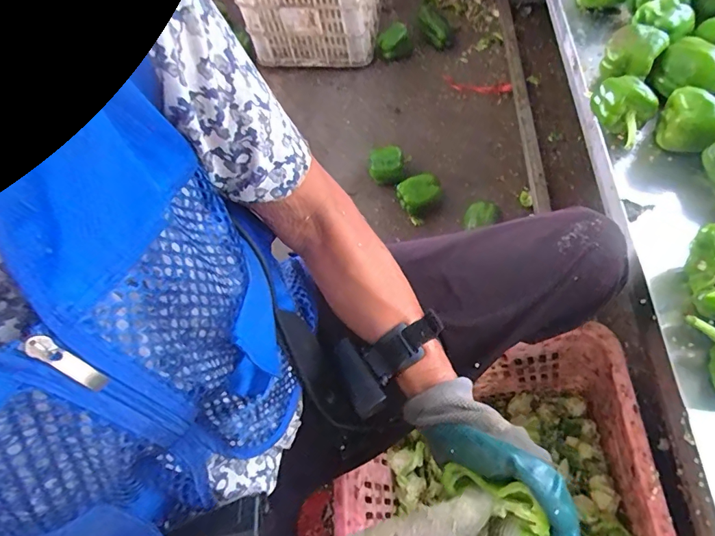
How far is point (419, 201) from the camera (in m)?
0.918
